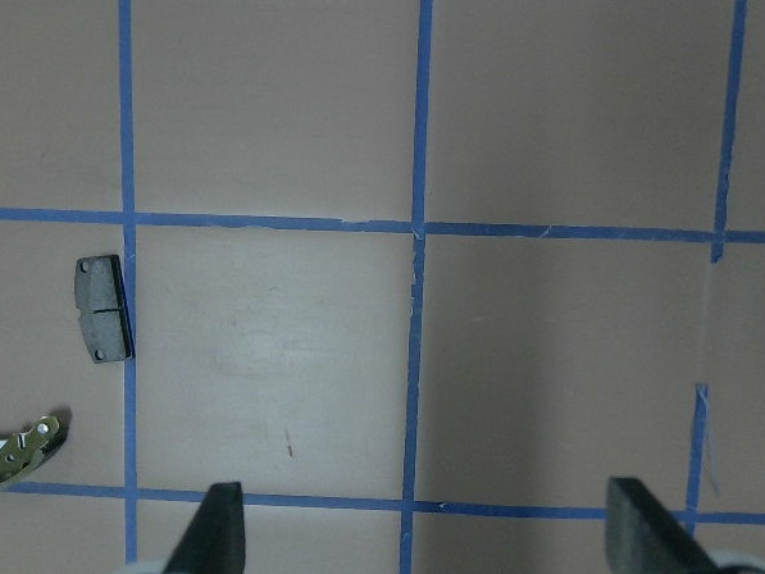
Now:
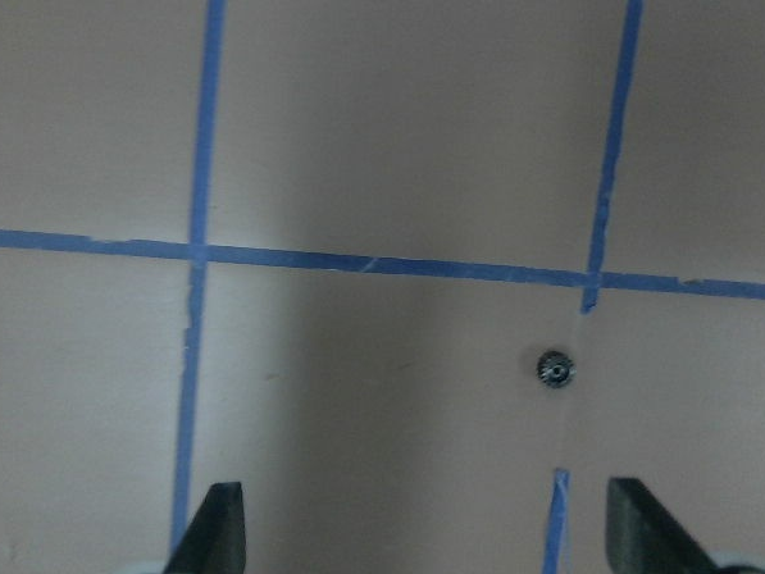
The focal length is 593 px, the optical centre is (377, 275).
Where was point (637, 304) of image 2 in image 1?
[755, 254]
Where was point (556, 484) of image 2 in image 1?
[698, 396]
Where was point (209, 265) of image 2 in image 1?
[428, 237]
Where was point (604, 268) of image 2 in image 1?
[727, 227]
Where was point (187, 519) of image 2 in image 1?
[412, 430]
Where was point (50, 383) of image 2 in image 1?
[312, 329]
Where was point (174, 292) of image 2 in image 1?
[402, 258]
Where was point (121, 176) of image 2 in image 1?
[364, 174]
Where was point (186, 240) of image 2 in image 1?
[410, 218]
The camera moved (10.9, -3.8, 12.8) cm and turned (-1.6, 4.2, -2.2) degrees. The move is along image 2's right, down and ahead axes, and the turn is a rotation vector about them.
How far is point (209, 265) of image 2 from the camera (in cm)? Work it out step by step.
Same point in image 1: (428, 237)
Lens distortion: small
Corrected for the turn = (428, 237) rotated by (1.6, -4.2, 2.2) degrees = (386, 222)
Disparity in x = 386 - 209 = 177 px
Pixels from centre = 386 - 377 = 9 px
Depth = (focal length * move right - pixels from centre * move ahead) / disparity = (593 * 10.9 - 9 * 12.8) / 177 = (6463.7 - 115.2) / 177 = 6348.5 / 177 = 35.9 cm
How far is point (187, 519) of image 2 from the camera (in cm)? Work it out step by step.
Same point in image 1: (412, 430)
Lens distortion: small
Corrected for the turn = (412, 430) rotated by (1.6, -4.2, 2.2) degrees = (363, 413)
Disparity in x = 363 - 187 = 176 px
Pixels from centre = 363 - 377 = -14 px
Depth = (focal length * move right - pixels from centre * move ahead) / disparity = (593 * 10.9 - (-14) * 12.8) / 176 = (6463.7 - (-179.2)) / 176 = 6642.9 / 176 = 37.7 cm
